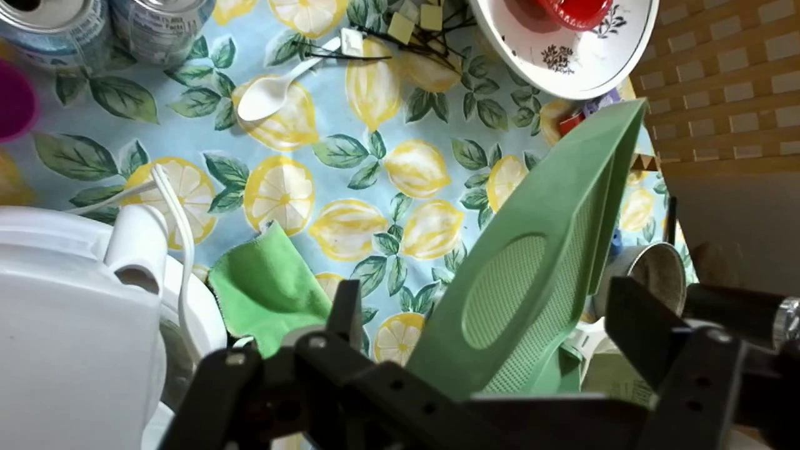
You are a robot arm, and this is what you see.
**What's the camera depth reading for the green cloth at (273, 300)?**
Estimated at 16.9 inches.

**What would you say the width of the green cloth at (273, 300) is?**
I'd say 3.5 inches.

